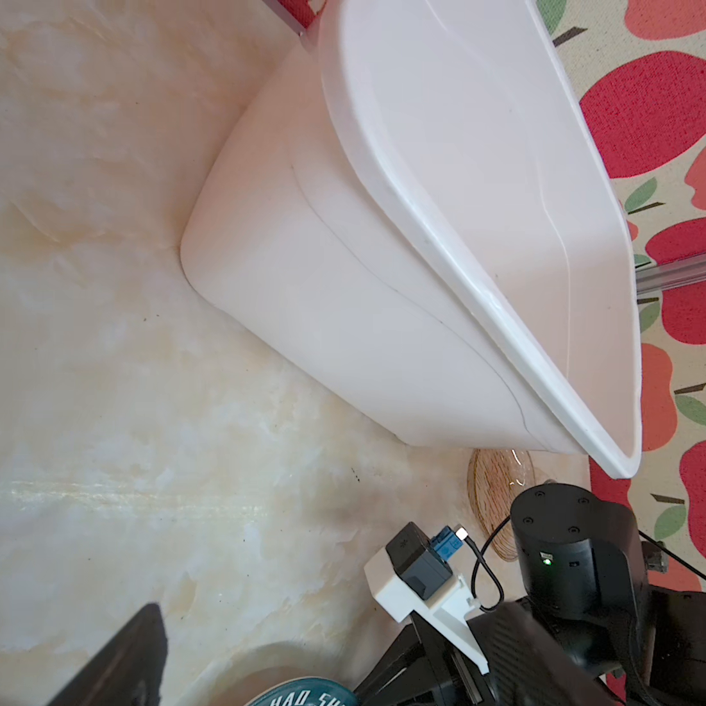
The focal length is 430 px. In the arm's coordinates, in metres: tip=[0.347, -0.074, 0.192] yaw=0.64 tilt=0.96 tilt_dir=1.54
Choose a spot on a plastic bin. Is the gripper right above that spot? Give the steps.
Plastic bin: at (406, 231)
Going straight down, the gripper lands at: (93, 546)
Gap right in the picture ≈ 0.046 m
Gap up in the picture ≈ 0.112 m
Picture right, in the arm's axes = (cos(yaw), sin(yaw)) = (cos(0.64), sin(0.64)) = (0.802, 0.597)
Picture up, in the arm's axes = (-sin(yaw), cos(yaw)) = (-0.597, 0.802)
Move = gap right * picture right + gap up * picture up = 0.046 * (0.802, 0.597) + 0.112 * (-0.597, 0.802) = (-0.030, 0.117) m
Goal = tip + move = (0.347, -0.074) + (-0.030, 0.117) = (0.317, 0.043) m
Length of the move = sqrt((-0.030)^2 + 0.117^2) = 0.121 m
Lined up (within 0.02 m)? 0.121 >= 0.02, so no
